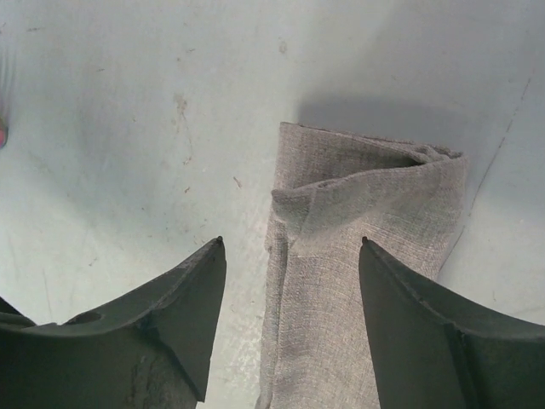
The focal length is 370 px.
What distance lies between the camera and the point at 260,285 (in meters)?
0.231

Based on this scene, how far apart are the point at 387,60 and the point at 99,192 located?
21.2cm

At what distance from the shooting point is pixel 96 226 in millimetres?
281

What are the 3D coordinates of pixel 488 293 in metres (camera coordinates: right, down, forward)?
(0.106, 0.044, 0.173)

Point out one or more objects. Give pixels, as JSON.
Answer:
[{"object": "napkin", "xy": [352, 256]}]

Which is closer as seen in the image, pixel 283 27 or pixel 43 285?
pixel 283 27

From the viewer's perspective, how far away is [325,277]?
0.640 ft

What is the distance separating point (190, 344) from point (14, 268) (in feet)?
1.070

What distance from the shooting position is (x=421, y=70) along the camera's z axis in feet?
0.520

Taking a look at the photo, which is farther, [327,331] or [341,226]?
[327,331]

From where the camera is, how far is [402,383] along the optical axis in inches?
3.49

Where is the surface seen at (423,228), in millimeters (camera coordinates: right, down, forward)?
(69, 11, 165)

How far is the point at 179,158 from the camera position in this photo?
0.230 meters

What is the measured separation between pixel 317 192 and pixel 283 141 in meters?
0.038

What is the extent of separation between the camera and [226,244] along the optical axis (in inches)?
9.17

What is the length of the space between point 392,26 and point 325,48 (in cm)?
3.1

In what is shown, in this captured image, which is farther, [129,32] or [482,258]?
[129,32]

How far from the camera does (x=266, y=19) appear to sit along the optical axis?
18.2 cm
